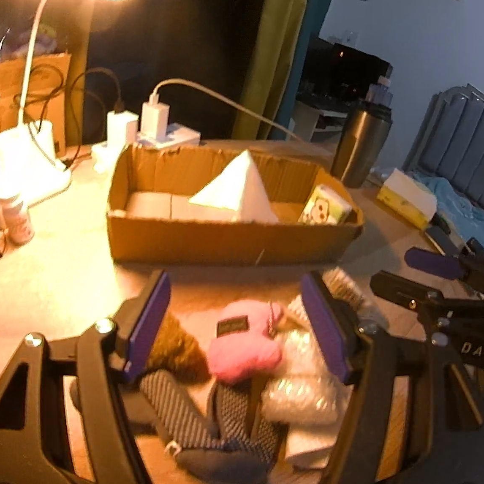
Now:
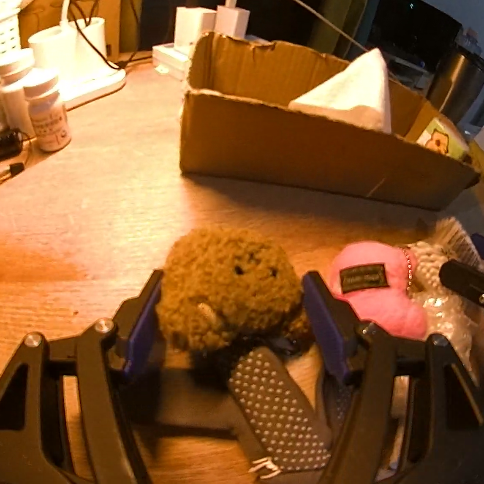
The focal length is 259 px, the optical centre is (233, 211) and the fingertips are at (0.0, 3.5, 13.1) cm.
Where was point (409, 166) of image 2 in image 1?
[281, 239]
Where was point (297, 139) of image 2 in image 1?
[184, 236]
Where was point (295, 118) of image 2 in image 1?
[177, 225]
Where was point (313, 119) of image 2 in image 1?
[188, 224]
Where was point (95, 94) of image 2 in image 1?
[49, 193]
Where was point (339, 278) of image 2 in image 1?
[216, 327]
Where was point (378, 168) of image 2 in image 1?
[254, 245]
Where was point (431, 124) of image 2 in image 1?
[314, 193]
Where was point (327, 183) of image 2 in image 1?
[218, 260]
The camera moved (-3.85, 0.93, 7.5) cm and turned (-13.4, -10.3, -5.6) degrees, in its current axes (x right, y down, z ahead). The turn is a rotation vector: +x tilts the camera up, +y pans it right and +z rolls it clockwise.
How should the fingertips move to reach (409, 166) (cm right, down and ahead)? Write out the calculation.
In image 1: (281, 239)
Lens distortion: too large to triangulate
Estimated depth: about 15.1 cm
Right of the camera: about 12.5 cm
Down from the camera: about -3.2 cm
From the fingertips = (right, down, depth) - fingertips = (12.5, -3.2, 15.1) - (0.0, 3.5, 13.1) = (12.5, -6.7, 2.0) cm
Would closing now pinch that exact spot? no
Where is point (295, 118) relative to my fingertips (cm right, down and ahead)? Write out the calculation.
In image 1: (177, 225)
Lens distortion: too large to triangulate
Estimated depth: about 12.6 cm
Right of the camera: about 3.2 cm
Down from the camera: about -4.9 cm
From the fingertips = (right, down, depth) - fingertips = (3.2, -4.9, 12.6) - (0.0, 3.5, 13.1) = (3.2, -8.4, -0.5) cm
Would closing now pinch that exact spot? no
